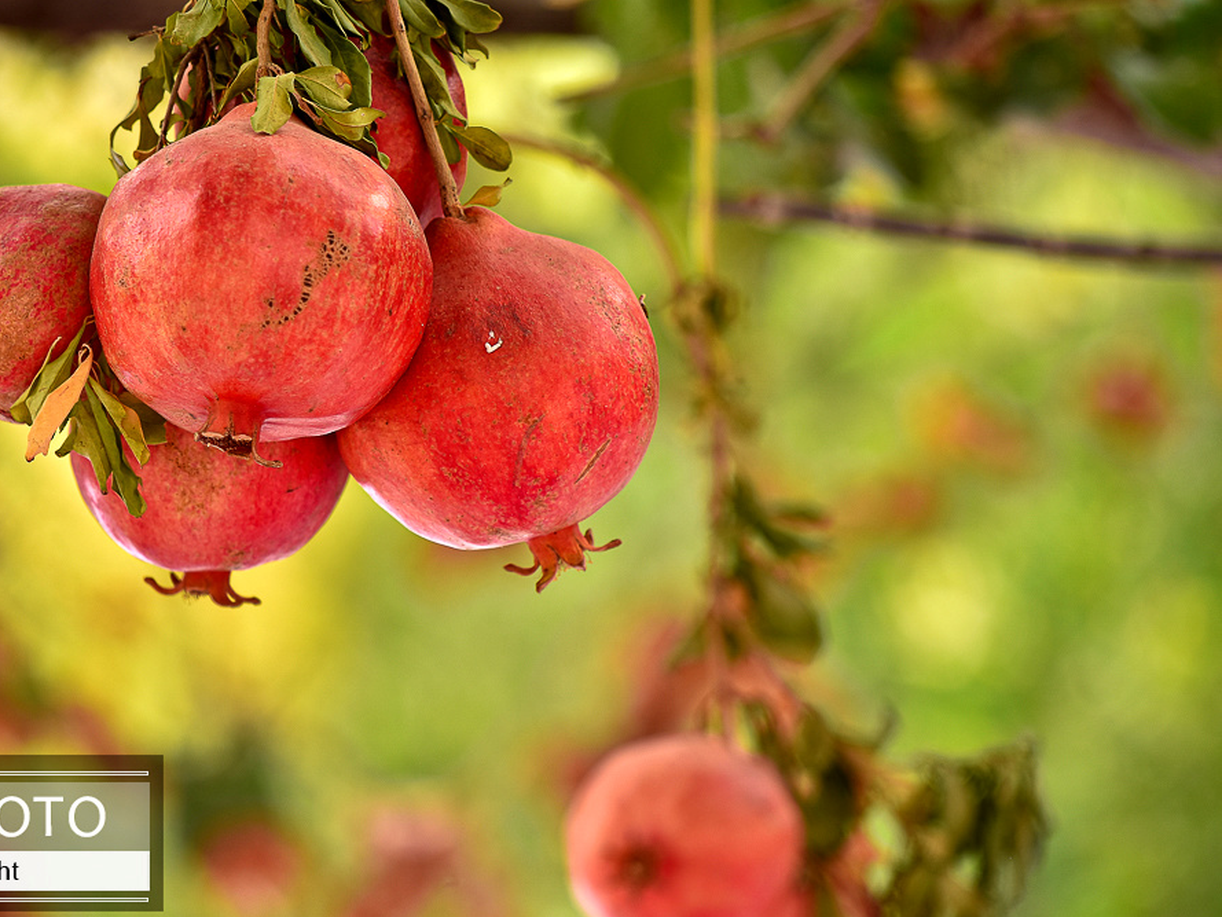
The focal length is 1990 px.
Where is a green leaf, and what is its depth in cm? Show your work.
Pixel: (112, 457)
Opposite edges: (85, 402), (138, 514)
Apparent size = √((138 − 85)² + (514 − 402)²) = 124 px
True size ≈ 3.2 cm
Depth = focal length × true size ÷ apparent size = 1990 × 3.2 ÷ 124 = 51.4 cm
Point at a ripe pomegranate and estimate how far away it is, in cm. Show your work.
Pixel: (513, 398)
Opposite edges: (469, 546), (560, 239)
Apparent size = √((560 − 469)² + (546 − 239)²) = 320 px
True size ≈ 8.2 cm
Depth = focal length × true size ÷ apparent size = 1990 × 8.2 ÷ 320 = 51.0 cm
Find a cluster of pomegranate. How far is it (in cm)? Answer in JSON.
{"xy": [305, 344], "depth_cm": 47.1}
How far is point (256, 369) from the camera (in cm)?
47.0
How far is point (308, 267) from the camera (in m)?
0.468
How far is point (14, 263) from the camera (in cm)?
49.9
